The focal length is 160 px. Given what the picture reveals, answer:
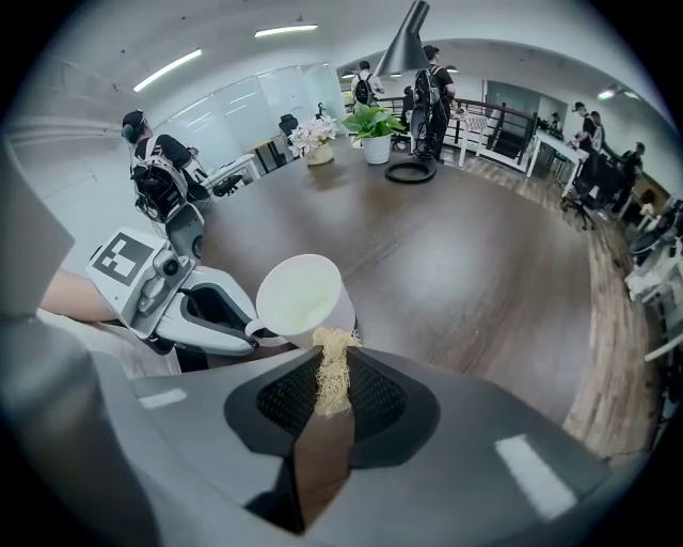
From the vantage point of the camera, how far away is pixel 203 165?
2.78 metres

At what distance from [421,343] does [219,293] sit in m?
0.23

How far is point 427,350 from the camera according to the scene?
16.1 cm

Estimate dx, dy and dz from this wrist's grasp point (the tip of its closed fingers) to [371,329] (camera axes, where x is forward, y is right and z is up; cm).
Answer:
(8.6, 4.7, -2.1)

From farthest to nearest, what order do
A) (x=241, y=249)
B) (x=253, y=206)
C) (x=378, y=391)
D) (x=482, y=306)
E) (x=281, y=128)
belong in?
(x=281, y=128) → (x=253, y=206) → (x=241, y=249) → (x=482, y=306) → (x=378, y=391)

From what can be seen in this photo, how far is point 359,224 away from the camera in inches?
12.54

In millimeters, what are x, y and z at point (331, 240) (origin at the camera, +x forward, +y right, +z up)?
(308, -16, 57)

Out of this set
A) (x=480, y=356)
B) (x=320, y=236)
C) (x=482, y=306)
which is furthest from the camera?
(x=320, y=236)

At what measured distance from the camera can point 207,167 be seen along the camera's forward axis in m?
2.85

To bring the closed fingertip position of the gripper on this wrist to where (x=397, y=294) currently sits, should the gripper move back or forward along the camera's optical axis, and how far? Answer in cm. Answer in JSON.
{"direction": "forward", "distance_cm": 10.7}

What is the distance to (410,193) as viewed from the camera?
353 millimetres

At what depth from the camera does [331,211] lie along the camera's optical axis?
1.225 ft

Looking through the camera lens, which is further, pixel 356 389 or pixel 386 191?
pixel 386 191

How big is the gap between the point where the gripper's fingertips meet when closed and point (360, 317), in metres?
0.10

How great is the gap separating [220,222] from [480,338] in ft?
2.51

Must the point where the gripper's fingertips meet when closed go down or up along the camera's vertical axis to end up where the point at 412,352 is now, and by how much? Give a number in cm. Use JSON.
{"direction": "down", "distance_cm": 4.1}

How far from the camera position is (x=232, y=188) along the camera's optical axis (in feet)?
8.90

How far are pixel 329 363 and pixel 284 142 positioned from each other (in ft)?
15.77

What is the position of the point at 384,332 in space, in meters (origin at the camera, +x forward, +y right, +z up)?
(0.187, 0.055, -0.076)

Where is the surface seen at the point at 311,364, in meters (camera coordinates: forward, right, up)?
(0.091, -0.018, -0.059)

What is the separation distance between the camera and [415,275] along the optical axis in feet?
0.73

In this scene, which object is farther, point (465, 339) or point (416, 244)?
point (416, 244)

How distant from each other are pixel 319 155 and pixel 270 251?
0.52 metres

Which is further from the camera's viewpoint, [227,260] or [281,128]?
[281,128]

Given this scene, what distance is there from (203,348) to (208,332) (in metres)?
0.02

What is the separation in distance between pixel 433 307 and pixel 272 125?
16.635 ft

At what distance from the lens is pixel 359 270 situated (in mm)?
251
